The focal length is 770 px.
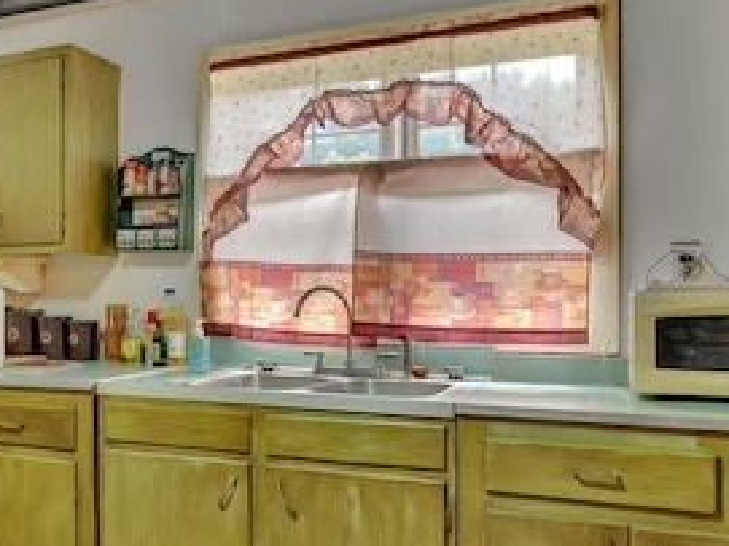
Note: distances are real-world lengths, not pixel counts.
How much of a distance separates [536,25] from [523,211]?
1.96ft

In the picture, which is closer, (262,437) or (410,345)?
(262,437)

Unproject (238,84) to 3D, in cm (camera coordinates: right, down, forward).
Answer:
(-50, -72, 297)

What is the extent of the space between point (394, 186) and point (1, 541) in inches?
72.6

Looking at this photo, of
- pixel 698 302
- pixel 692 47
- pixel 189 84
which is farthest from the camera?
pixel 189 84

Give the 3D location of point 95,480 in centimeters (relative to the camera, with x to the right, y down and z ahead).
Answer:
(-88, 68, 241)

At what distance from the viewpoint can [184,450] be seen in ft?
7.60

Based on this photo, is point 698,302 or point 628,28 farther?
point 628,28

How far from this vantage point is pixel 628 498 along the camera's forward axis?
6.33 ft

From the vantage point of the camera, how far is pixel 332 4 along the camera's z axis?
115 inches

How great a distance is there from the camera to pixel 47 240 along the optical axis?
2.94m

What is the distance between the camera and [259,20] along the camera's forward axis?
303 centimetres

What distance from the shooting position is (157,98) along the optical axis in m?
3.16

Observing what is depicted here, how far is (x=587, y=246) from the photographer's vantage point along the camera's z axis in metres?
2.54

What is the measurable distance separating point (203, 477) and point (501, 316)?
1.11 m

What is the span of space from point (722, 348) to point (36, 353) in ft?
8.23

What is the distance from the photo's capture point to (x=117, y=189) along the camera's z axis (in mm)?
3179

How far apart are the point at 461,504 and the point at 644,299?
74cm

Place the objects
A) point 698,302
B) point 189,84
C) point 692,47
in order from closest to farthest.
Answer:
1. point 698,302
2. point 692,47
3. point 189,84

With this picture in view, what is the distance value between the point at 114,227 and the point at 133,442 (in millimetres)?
1123

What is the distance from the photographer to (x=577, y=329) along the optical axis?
8.38 feet

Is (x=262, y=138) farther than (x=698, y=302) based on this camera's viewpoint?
Yes

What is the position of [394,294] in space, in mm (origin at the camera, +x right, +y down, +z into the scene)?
(92, 81, 2774)
